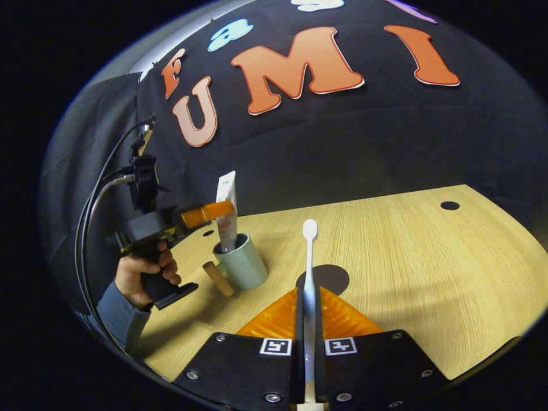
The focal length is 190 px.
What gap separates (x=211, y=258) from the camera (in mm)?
480

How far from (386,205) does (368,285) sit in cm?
31.3

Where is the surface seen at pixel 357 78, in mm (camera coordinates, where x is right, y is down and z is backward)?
(199, -393, -338)

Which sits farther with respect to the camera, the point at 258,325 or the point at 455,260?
the point at 455,260

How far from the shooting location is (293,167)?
590 mm

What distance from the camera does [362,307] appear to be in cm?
18.4

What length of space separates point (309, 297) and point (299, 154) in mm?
506

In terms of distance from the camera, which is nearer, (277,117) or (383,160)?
(383,160)

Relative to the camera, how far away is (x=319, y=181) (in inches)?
22.69

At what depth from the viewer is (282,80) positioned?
0.428 meters

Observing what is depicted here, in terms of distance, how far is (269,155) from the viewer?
23.77 inches

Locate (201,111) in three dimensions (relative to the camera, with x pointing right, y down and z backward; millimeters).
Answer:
(-325, -443, -630)

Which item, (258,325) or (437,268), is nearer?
(258,325)

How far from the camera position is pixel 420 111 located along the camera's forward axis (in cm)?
30.8

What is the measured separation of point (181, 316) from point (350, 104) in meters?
0.693

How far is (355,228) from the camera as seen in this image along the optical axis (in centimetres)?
38.6

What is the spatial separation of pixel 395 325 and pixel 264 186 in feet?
2.060

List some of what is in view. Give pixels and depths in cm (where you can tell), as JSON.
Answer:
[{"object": "white toothpaste tube", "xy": [228, 234], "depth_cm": 29.5}, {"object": "dark round coaster", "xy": [333, 277], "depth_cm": 26.5}, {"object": "white toothbrush", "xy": [309, 257]}, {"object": "pale blue-grey cup", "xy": [245, 265], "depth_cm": 28.9}]
